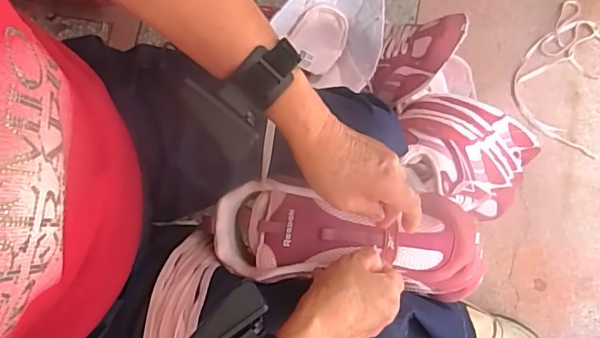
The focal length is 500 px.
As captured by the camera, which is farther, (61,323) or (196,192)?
(196,192)

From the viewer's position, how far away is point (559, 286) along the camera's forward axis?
2.941 ft

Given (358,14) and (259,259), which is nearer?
(259,259)

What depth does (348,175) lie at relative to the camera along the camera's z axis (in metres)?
0.38

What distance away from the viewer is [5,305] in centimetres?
24.6

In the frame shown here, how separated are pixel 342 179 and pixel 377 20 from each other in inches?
13.55

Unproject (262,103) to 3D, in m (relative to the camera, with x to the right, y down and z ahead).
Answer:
(-0.027, -0.048, 0.363)

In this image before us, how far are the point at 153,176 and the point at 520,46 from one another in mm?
782

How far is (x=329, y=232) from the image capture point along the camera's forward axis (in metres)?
0.45

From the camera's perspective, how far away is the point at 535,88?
951 mm

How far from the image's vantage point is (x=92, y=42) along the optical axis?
1.740ft

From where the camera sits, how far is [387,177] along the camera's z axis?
1.256 feet

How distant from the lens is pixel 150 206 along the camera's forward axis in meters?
0.53

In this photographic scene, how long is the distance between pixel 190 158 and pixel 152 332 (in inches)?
6.34

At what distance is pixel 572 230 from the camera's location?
2.972 ft

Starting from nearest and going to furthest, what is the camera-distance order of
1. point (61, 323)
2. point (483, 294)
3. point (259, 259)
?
point (61, 323)
point (259, 259)
point (483, 294)

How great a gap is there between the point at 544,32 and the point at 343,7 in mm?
539

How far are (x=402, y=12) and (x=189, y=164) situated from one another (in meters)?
0.67

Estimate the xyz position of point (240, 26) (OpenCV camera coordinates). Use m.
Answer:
(-0.041, -0.099, 0.346)

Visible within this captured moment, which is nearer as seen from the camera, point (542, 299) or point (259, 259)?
point (259, 259)

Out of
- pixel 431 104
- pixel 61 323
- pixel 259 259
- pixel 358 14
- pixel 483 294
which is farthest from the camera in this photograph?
pixel 483 294

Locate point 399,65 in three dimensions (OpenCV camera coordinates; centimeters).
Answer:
(15.2, -15.8, 75.2)

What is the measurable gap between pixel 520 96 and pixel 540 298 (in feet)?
1.24
